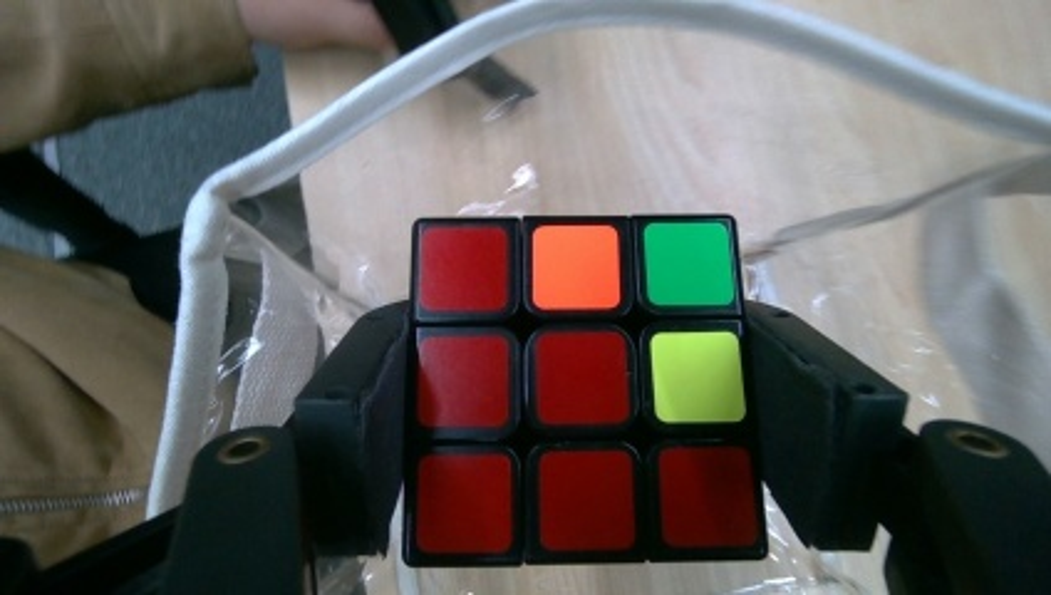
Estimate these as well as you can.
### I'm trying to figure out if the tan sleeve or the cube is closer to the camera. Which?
the cube

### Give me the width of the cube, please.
5.5 cm

